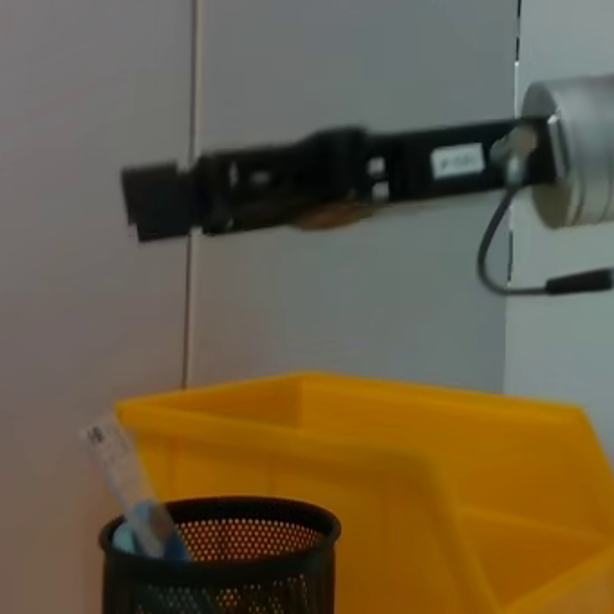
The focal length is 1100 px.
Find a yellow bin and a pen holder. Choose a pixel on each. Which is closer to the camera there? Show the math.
Yellow bin: at (508, 560), depth ≈ 56.0 cm
Pen holder: at (248, 604), depth ≈ 35.8 cm
Depths: 35.8 < 56.0
Answer: pen holder
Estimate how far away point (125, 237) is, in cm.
56.4
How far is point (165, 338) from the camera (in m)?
0.592
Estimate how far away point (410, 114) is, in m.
0.803
